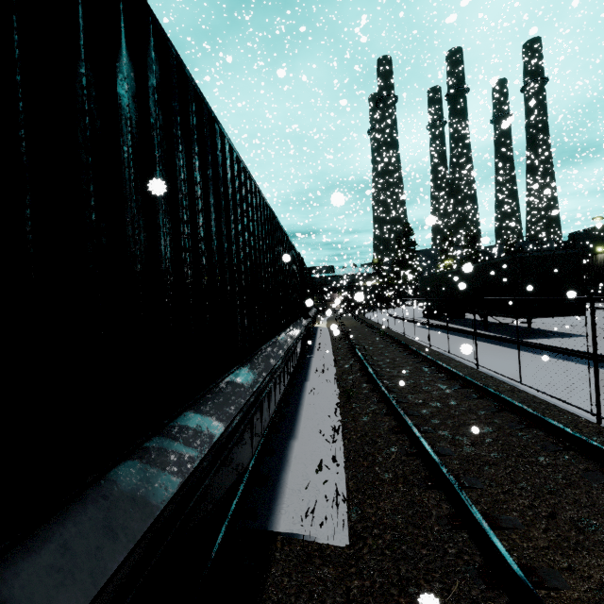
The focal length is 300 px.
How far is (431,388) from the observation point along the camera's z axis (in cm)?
725

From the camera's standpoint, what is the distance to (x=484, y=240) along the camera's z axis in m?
5.28

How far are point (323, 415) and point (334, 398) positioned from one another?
1174 millimetres

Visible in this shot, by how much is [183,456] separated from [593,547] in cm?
358

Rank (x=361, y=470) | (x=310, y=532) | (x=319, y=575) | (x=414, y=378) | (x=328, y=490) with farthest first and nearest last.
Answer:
(x=414, y=378)
(x=361, y=470)
(x=328, y=490)
(x=310, y=532)
(x=319, y=575)

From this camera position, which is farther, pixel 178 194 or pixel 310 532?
pixel 310 532

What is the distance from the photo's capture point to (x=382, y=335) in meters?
16.6

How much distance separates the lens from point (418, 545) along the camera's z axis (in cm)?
279

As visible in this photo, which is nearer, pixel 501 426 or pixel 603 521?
pixel 603 521

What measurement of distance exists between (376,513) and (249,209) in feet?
12.7

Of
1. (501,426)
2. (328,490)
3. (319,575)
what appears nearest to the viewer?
(319,575)

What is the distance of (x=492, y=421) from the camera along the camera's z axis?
17.2 ft

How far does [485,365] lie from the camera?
31.6ft

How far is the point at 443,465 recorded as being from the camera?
3.62m

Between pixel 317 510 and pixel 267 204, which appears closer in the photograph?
pixel 317 510

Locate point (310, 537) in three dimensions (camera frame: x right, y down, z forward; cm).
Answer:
(8, 223, 286)

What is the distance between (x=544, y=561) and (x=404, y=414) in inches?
106

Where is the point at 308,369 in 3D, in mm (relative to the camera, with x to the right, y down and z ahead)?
(200, 2196, 9828)

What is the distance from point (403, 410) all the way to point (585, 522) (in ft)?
9.71

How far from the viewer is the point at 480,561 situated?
2.55 m

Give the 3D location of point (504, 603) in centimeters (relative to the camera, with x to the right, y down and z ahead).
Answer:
(147, 219, 219)

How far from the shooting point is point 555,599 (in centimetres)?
220

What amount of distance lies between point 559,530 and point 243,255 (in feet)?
13.8
